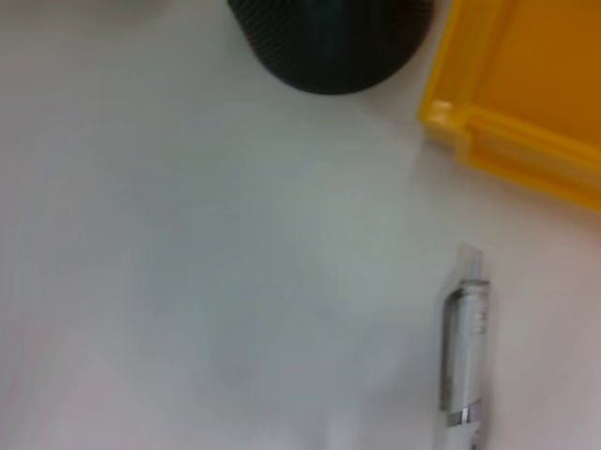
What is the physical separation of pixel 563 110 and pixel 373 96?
73 mm

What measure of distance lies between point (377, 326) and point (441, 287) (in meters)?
0.029

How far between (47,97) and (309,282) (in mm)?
143

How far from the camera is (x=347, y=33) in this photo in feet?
0.632

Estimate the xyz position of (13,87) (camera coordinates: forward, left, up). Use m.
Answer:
(0.257, 0.131, 0.062)

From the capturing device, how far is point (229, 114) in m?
0.241

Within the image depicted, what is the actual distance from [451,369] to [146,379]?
0.120m

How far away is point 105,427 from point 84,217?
0.286ft

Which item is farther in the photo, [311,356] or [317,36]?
[311,356]

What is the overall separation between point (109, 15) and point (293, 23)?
0.114m

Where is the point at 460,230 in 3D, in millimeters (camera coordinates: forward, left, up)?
(220, -59, -1)

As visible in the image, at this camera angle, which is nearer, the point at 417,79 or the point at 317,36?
the point at 317,36

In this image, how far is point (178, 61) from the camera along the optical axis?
0.247 meters

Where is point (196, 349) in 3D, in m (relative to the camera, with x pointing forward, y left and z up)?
(0.230, 0.044, -0.049)

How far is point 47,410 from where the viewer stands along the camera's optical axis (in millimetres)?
235

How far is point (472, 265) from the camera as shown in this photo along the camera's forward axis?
0.218 metres

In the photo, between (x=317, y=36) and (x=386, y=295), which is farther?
(x=386, y=295)

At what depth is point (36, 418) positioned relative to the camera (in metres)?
0.235

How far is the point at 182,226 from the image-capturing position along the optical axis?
0.779 ft

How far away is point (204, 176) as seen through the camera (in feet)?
0.784

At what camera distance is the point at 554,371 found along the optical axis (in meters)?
0.208
